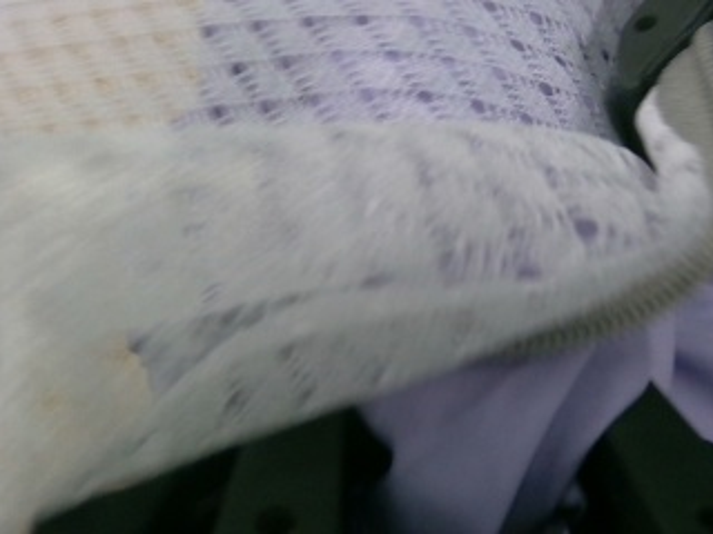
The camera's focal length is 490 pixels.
Question: Locate a purple cloth and estimate the distance from the camera (inches).
Answer: <469, 443>, 2.5 inches

Question: need distance the spot at <286, 381> to the spot at <241, 408>
Answer: approximately 0.3 inches

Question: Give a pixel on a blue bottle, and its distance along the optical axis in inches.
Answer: I don't see the blue bottle anywhere in the frame.

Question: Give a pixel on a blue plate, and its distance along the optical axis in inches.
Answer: I can't spot any blue plate.

